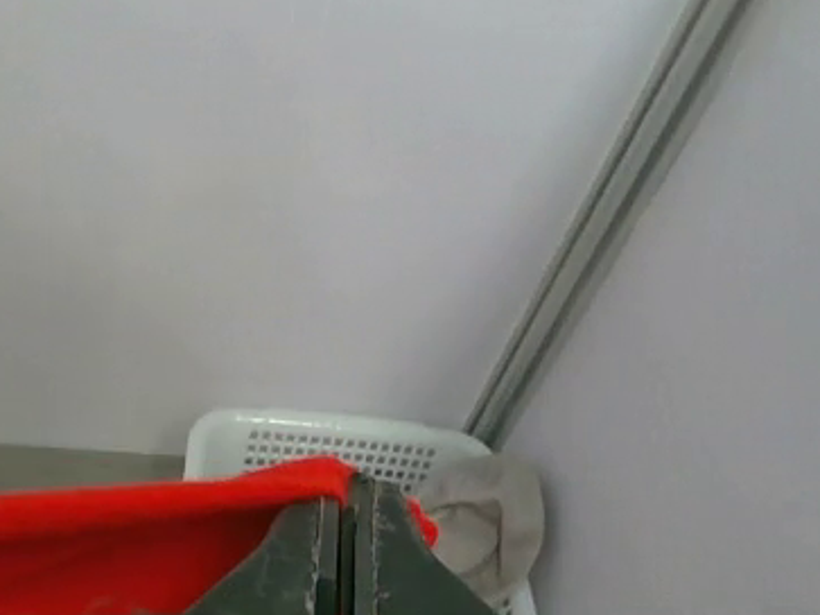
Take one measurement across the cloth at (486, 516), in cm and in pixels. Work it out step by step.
Real size ≈ 11.1 cm
Edges: (470, 459), (510, 596)
Size in pixels = √((510 - 470)² + (596 - 459)²) = 143 px
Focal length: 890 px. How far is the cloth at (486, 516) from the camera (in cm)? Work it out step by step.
Depth = focal length · real size / size in pixels = 890 · 11.1 / 143 = 69.1 cm
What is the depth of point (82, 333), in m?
0.700
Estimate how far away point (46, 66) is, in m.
0.537
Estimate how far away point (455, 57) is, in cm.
56.1
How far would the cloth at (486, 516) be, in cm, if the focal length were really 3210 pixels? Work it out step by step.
Depth = focal length · real size / size in pixels = 3210 · 11.1 / 143 = 249.2 cm
